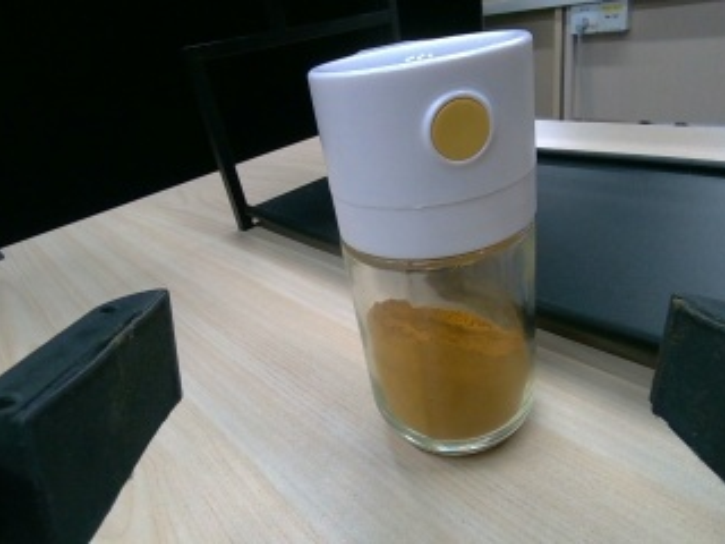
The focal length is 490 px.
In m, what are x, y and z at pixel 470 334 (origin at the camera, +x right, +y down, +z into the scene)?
(0.031, 0.018, 0.141)

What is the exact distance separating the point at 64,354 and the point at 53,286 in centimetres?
33.9

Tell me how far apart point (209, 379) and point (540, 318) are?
0.154 m

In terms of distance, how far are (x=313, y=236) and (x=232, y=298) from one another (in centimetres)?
6.8

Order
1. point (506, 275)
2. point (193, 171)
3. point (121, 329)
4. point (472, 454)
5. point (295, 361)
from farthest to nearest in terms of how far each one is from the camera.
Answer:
1. point (193, 171)
2. point (295, 361)
3. point (472, 454)
4. point (506, 275)
5. point (121, 329)

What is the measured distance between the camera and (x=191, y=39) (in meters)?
1.255

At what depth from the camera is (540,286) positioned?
23.2 cm

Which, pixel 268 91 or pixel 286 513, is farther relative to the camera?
pixel 268 91

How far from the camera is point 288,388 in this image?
0.711ft

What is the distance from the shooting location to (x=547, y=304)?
0.702 feet

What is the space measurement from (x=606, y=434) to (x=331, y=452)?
0.318 ft

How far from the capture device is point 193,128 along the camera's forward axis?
1.314 meters

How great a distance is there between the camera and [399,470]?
17.0 cm

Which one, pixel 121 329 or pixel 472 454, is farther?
pixel 472 454

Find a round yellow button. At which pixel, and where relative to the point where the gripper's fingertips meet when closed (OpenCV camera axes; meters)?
[461, 128], offset (0.013, -0.040, 0.001)

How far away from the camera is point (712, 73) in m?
1.331

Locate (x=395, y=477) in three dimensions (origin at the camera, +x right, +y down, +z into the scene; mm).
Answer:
(11, 70, 168)

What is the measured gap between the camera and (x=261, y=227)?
0.387m
